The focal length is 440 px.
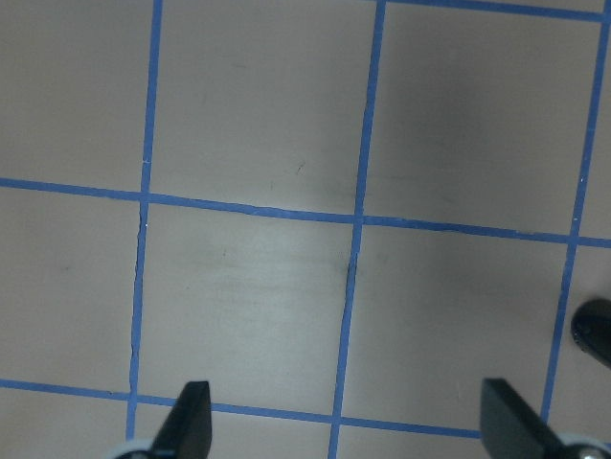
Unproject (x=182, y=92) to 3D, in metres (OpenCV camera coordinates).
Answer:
(-0.135, -0.150, 0.486)

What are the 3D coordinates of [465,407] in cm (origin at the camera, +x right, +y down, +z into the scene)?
(18.7, 20.8, 51.5)

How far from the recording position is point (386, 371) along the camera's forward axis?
513 millimetres

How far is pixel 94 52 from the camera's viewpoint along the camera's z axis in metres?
0.484

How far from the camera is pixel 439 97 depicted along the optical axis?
479 millimetres

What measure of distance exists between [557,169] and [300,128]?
28.6 centimetres

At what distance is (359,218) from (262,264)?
4.79 inches

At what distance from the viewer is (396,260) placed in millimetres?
499

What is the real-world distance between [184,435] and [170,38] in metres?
0.462

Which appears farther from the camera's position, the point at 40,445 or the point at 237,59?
the point at 40,445

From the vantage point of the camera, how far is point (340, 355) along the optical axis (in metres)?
0.512

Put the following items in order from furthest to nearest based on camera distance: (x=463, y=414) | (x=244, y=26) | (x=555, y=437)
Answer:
(x=463, y=414)
(x=244, y=26)
(x=555, y=437)

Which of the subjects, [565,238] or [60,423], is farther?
[60,423]

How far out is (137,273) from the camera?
50.9 cm

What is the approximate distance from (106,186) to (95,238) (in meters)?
0.061

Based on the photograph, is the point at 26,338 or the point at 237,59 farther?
the point at 26,338

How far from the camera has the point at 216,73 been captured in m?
0.483

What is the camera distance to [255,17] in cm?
47.6

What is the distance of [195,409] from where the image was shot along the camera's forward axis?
0.420 ft

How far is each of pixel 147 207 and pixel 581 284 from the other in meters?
0.498

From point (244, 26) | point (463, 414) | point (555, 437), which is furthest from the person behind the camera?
point (463, 414)

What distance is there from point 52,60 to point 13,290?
265 mm

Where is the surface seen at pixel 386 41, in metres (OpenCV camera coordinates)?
(0.087, -0.202, 0.474)
